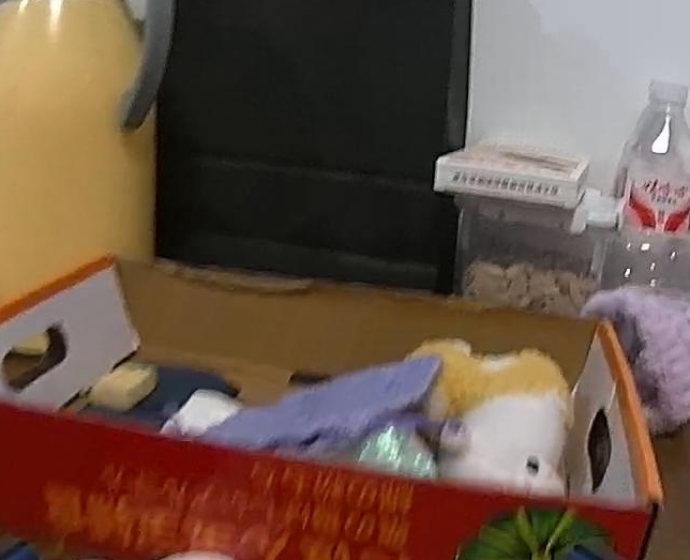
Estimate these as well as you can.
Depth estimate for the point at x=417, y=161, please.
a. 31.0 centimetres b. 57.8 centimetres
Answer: b
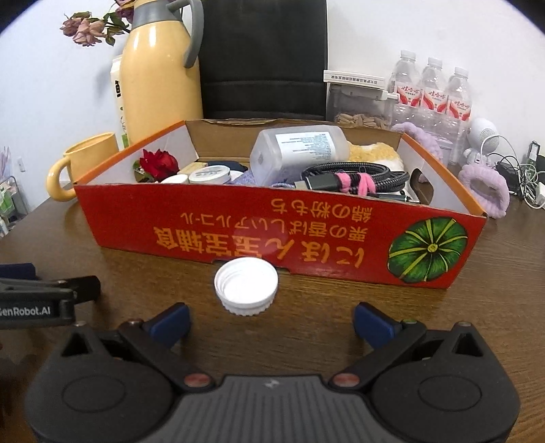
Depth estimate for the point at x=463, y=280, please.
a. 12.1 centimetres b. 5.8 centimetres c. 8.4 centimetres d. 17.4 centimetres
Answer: d
